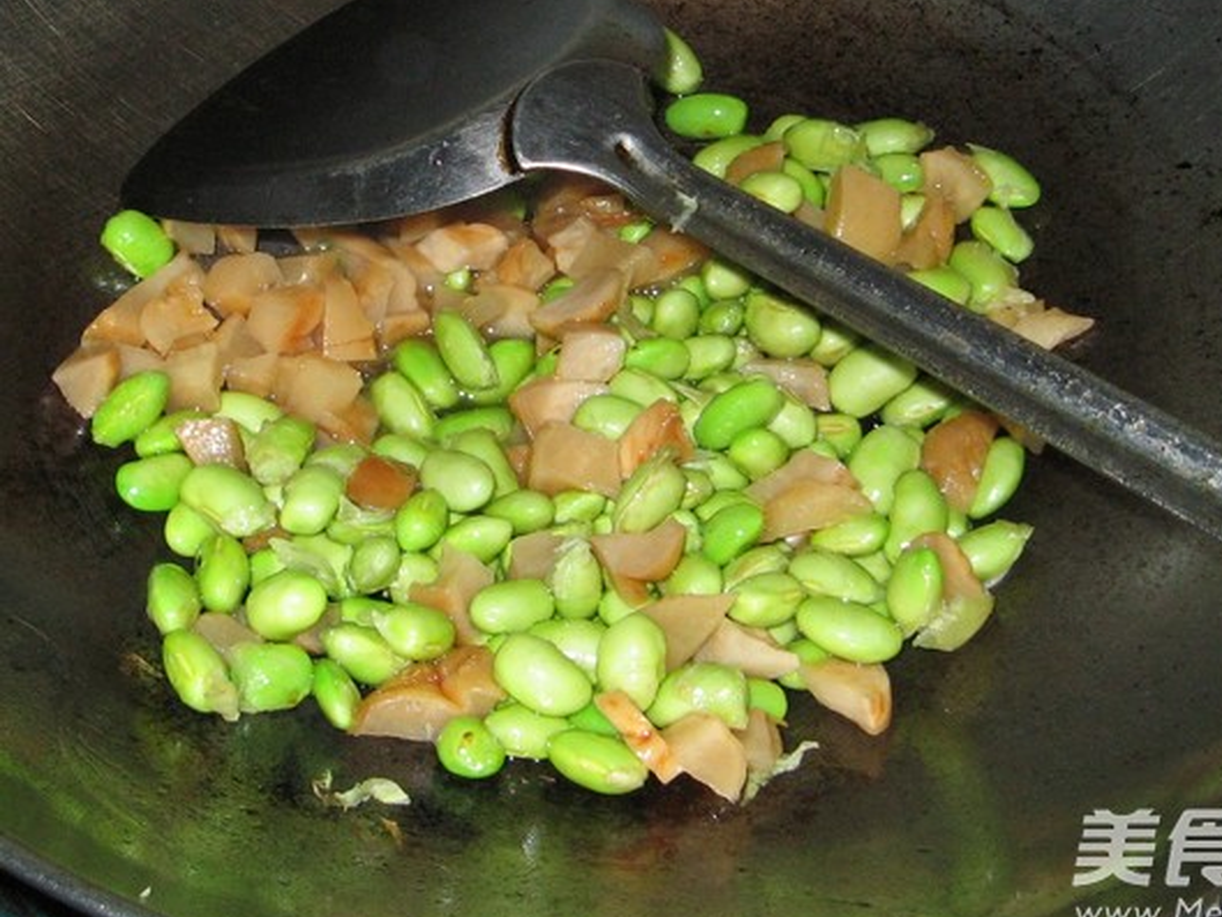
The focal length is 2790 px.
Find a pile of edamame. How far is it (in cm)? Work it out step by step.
Location: (569, 620)
Endpoints: (153, 613), (964, 405)
Size in the image = √((964 - 153)² + (613 - 405)²) = 837 px
True size ≈ 14.3 cm
Depth = focal length · true size / size in the image = 2790 · 14.3 / 837 = 47.7 cm
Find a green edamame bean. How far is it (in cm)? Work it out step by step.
Location: (848, 629)
Endpoints: (798, 613), (899, 647)
Size in the image = √((899 - 798)² + (647 - 613)²) = 107 px
True size ≈ 1.8 cm
Depth = focal length · true size / size in the image = 2790 · 1.8 / 107 = 46.9 cm
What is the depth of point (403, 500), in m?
0.480
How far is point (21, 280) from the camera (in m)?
0.512
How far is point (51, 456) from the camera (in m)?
0.493
